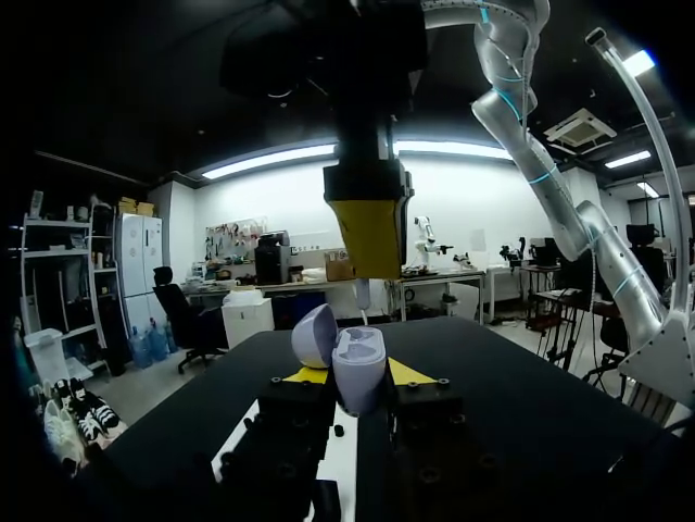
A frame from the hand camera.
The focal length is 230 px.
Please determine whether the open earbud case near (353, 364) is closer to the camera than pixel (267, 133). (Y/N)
Y.

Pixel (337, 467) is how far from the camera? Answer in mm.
About 169 millimetres from the camera.

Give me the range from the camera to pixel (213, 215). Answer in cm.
Roughly 312.7 centimetres.

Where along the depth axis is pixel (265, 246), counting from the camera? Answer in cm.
265.6 centimetres, roughly.

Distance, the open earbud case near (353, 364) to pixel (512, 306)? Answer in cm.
My estimate is 397.6 centimetres.

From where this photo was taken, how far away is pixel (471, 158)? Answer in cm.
It's about 312.8 centimetres away.

